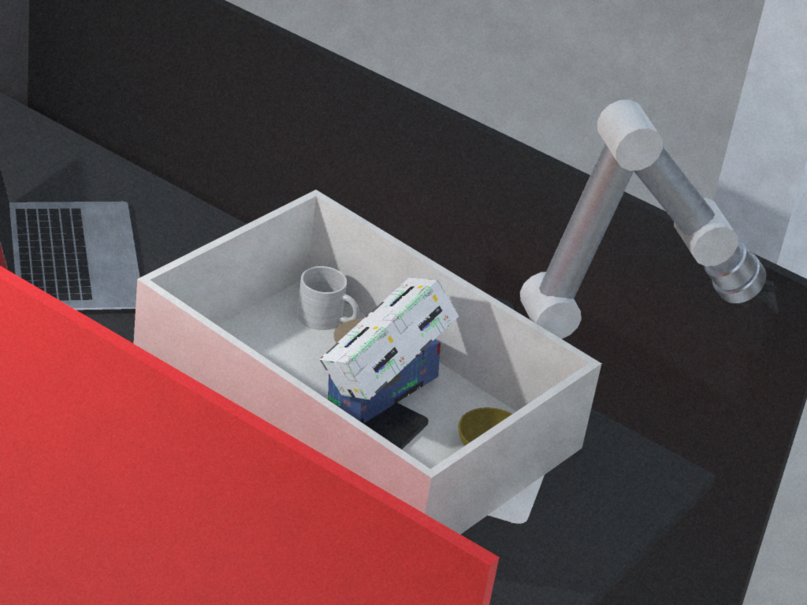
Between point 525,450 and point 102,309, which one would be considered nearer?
point 525,450

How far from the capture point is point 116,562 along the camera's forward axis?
293.0 centimetres

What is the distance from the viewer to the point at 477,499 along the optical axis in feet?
9.786

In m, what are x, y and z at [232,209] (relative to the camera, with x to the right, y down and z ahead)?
(-0.338, -0.183, 4.023)

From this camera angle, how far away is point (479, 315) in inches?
126.38

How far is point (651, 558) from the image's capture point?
3.755 m

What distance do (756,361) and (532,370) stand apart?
18.00 inches

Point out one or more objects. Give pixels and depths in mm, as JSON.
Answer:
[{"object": "box", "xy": [389, 338], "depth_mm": 3085}]

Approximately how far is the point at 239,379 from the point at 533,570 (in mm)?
522

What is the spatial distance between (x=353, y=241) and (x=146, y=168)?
2.984 ft

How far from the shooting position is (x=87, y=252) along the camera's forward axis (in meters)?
3.423

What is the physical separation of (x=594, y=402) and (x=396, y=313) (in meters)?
0.690

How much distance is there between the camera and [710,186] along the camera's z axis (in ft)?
17.570

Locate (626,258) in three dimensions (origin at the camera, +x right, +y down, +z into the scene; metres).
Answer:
(0.383, -0.075, 3.485)

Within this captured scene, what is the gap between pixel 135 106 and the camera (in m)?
4.063

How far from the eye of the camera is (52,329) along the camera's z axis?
9.121ft

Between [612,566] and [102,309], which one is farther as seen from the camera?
[102,309]
